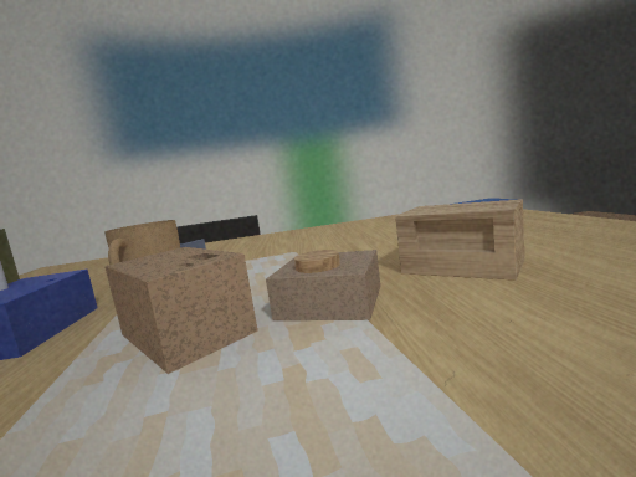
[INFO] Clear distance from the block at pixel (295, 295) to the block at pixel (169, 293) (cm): 1.7
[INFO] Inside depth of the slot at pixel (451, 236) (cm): 0.8
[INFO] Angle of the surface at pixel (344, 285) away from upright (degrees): 0
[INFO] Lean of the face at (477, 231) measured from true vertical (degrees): 0
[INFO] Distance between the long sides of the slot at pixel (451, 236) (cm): 2.9
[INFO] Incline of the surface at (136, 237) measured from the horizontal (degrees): 90
